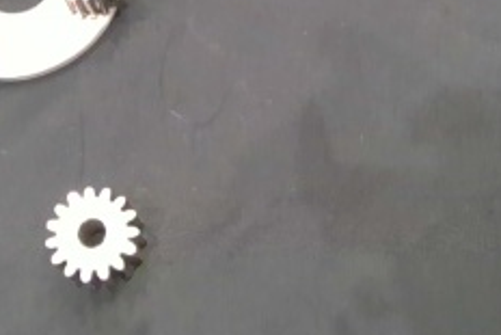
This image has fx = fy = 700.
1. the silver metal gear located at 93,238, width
around 2.0 inches
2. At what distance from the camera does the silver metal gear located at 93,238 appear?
around 15.9 inches
